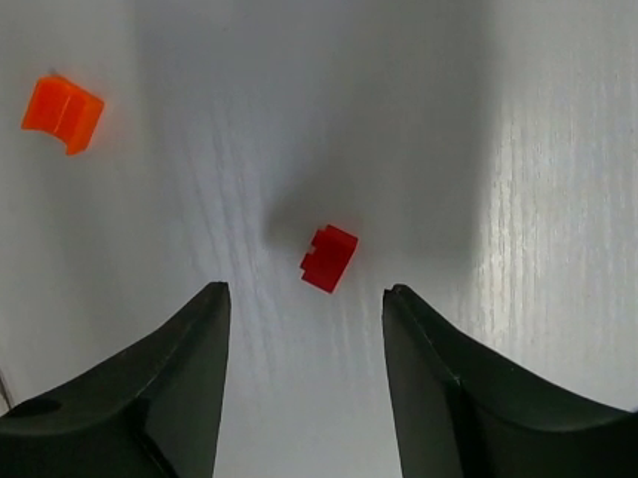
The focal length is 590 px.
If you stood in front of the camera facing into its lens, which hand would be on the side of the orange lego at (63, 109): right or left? right
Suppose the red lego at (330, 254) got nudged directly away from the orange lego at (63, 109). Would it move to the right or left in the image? right
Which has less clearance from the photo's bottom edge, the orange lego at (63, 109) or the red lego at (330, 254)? the red lego
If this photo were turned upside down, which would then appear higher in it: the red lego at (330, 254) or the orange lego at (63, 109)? the red lego
